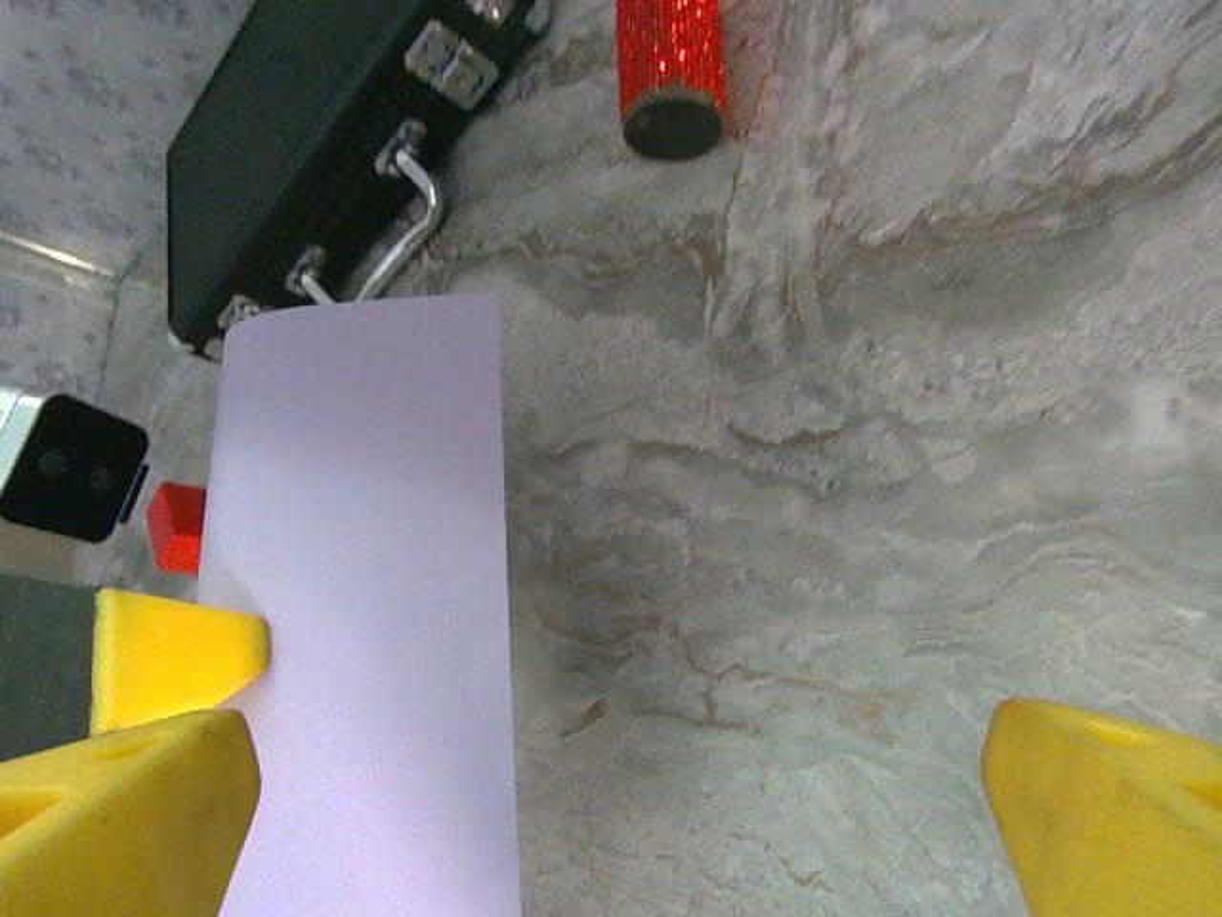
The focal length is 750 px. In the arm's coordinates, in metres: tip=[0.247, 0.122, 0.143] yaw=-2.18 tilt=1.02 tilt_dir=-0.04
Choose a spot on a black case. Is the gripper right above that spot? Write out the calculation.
Black case: pixel (329, 90)
Where the gripper would land: (962, 732)
Gap right in the picture ≈ -0.225 m
Gap up in the picture ≈ 0.307 m
Picture right, in the arm's axes = (cos(yaw), sin(yaw)) = (cos(-2.18), sin(-2.18)) = (-0.572, -0.820)
Picture up, in the arm's axes = (-sin(yaw), cos(yaw)) = (0.820, -0.572)
Move = gap right * picture right + gap up * picture up = -0.225 * (-0.572, -0.820) + 0.307 * (0.820, -0.572) = (0.380, 0.009) m
Goal = tip + move = (0.247, 0.122) + (0.380, 0.009) = (0.627, 0.131) m
Length of the move = sqrt(0.380^2 + 0.009^2) = 0.380 m
Lined up (within 0.02 m)? 0.380 >= 0.02, so no
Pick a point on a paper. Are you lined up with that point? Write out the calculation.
Paper: pixel (354, 530)
Where the gripper would land: (962, 732)
Gap right in the picture ≈ -0.119 m
Gap up in the picture ≈ 0.056 m
Picture right, in the arm's axes = (cos(yaw), sin(yaw)) = (cos(-2.18), sin(-2.18)) = (-0.572, -0.820)
Picture up, in the arm's axes = (-sin(yaw), cos(yaw)) = (0.820, -0.572)
Move = gap right * picture right + gap up * picture up = -0.119 * (-0.572, -0.820) + 0.056 * (0.820, -0.572) = (0.114, 0.066) m
Goal = tip + move = (0.247, 0.122) + (0.114, 0.066) = (0.361, 0.188) m
Length of the move = sqrt(0.114^2 + 0.066^2) = 0.132 m
Lined up (within 0.02 m)? 0.132 >= 0.02, so no
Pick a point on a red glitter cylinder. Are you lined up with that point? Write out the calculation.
Red glitter cylinder: pixel (673, 48)
Where the gripper would land: (962, 732)
Gap right in the picture ≈ -0.044 m
Gap up in the picture ≈ 0.228 m
Picture right, in the arm's axes = (cos(yaw), sin(yaw)) = (cos(-2.18), sin(-2.18)) = (-0.572, -0.820)
Picture up, in the arm's axes = (-sin(yaw), cos(yaw)) = (0.820, -0.572)
Move = gap right * picture right + gap up * picture up = -0.044 * (-0.572, -0.820) + 0.228 * (0.820, -0.572) = (0.212, -0.094) m
Goal = tip + move = (0.247, 0.122) + (0.212, -0.094) = (0.459, 0.028) m
Length of the move = sqrt(0.212^2 + (-0.094)^2) = 0.232 m
Lined up (within 0.02 m)? 0.232 >= 0.02, so no
